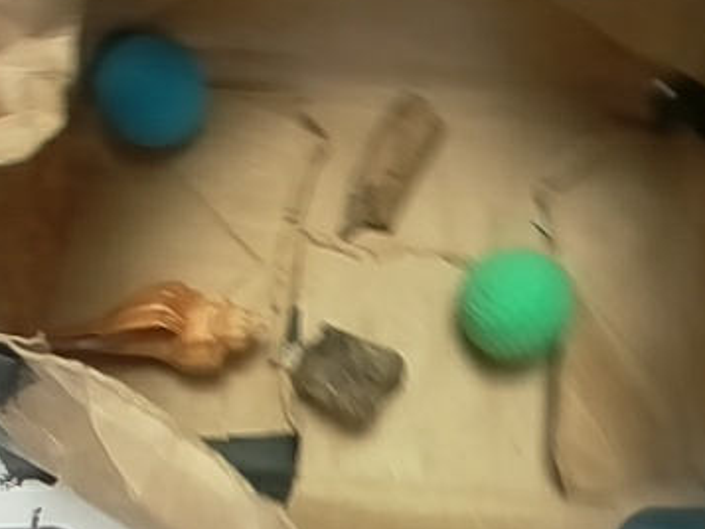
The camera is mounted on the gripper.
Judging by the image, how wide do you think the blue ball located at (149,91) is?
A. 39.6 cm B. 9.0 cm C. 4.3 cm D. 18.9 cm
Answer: C.
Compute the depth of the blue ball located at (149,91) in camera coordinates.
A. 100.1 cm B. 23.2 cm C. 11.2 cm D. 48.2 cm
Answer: B.
